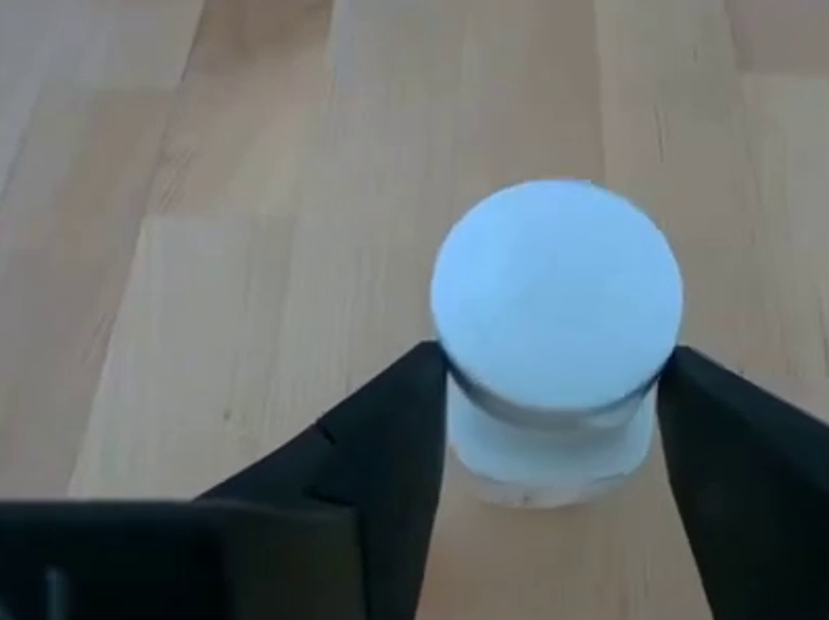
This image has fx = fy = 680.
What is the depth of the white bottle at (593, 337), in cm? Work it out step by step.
True size ~ 3.4 cm
Edge pixels: (449, 357), (676, 326)
Size in the image = sqrt((676 - 449)**2 + (357 - 326)**2) = 229 px
Depth = focal length * true size / size in the image = 680 * 3.4 / 229 = 10.1 cm
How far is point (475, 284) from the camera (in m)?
0.103
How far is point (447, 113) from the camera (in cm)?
22.0
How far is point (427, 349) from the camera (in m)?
0.102
